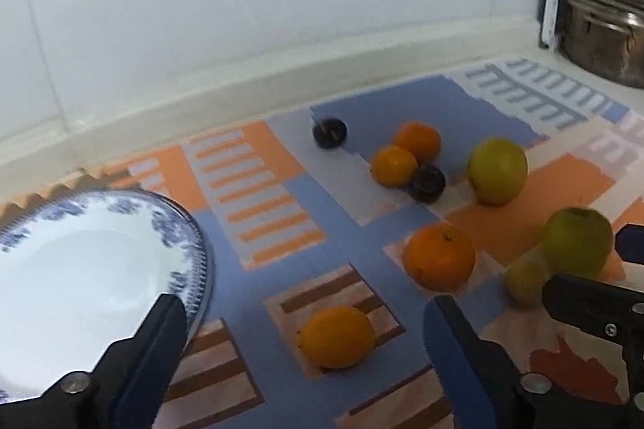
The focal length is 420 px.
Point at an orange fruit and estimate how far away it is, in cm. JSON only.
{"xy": [438, 254], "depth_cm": 22.4}
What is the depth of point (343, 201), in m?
0.313
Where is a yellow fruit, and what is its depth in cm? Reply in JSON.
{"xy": [337, 336], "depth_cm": 19.3}
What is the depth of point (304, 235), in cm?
28.6
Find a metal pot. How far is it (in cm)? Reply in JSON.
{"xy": [611, 40], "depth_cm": 46.1}
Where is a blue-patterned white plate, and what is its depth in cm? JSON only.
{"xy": [67, 282], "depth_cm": 25.6}
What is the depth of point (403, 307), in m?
0.231
